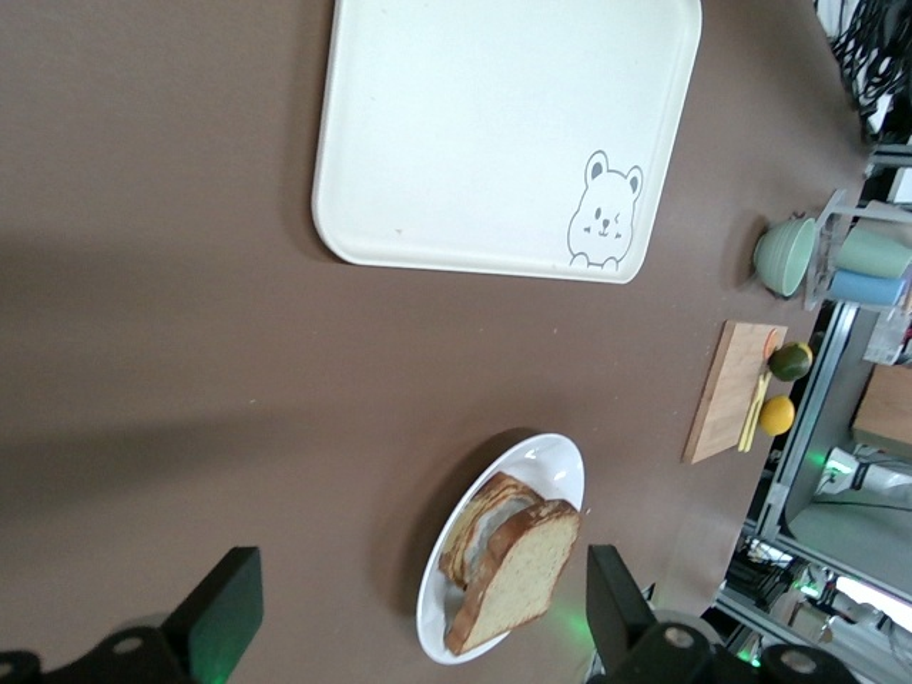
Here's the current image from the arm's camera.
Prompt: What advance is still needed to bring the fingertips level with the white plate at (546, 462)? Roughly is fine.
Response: about 35 cm

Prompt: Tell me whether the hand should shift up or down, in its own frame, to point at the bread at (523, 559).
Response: down

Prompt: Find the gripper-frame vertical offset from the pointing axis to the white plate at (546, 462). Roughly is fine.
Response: down: 8 cm

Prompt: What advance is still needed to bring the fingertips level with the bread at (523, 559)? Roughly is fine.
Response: about 28 cm

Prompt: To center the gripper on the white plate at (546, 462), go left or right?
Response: right

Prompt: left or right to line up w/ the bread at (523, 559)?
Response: right

